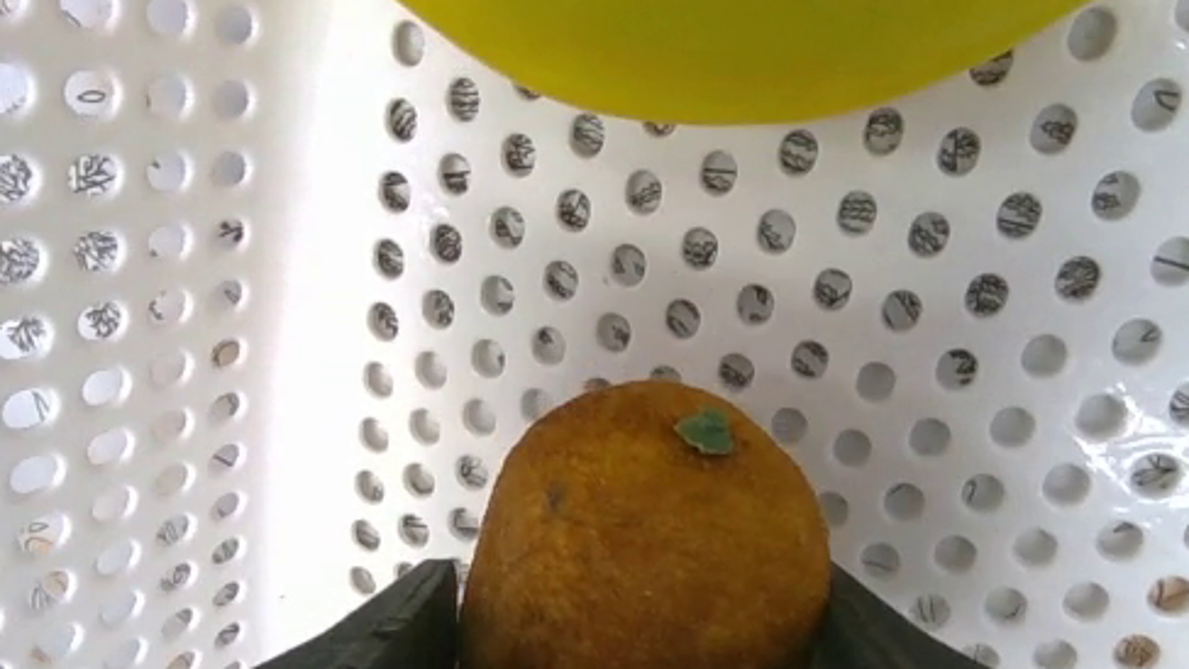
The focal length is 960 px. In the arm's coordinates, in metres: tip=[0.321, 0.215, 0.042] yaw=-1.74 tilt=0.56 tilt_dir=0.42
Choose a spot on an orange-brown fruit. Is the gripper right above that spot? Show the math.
Orange-brown fruit: at (648, 587)
Where the gripper would land: (626, 580)
Gap right in the picture ≈ 0.013 m
Gap up in the picture ≈ 0.018 m
Picture right, in the arm's axes = (cos(yaw), sin(yaw)) = (cos(-1.74), sin(-1.74)) = (-0.168, -0.986)
Picture up, in the arm's axes = (-sin(yaw), cos(yaw)) = (0.986, -0.168)
Move = gap right · picture right + gap up · picture up = 0.013 · (-0.168, -0.986) + 0.018 · (0.986, -0.168) = (0.016, -0.016) m
New position = tip + move = (0.321, 0.215) + (0.016, -0.016) = (0.337, 0.199) m
Length of the move = √(0.016² + (-0.016)²) = 0.023 m
Lined up (within 0.02 m)? 0.023 ≥ 0.02, so no
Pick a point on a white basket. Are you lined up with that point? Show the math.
White basket: at (235, 269)
Where the gripper would land: (626, 580)
Gap right in the picture ≈ -0.073 m
Gap up in the picture ≈ 0.041 m
Picture right, in the arm's axes = (cos(yaw), sin(yaw)) = (cos(-1.74), sin(-1.74)) = (-0.168, -0.986)
Picture up, in the arm's axes = (-sin(yaw), cos(yaw)) = (0.986, -0.168)
Move = gap right · picture right + gap up · picture up = -0.073 · (-0.168, -0.986) + 0.041 · (0.986, -0.168) = (0.053, 0.065) m
New position = tip + move = (0.321, 0.215) + (0.053, 0.065) = (0.374, 0.280) m
Length of the move = √(0.053² + 0.065²) = 0.084 m
Lined up (within 0.02 m)? 0.084 ≥ 0.02, so no
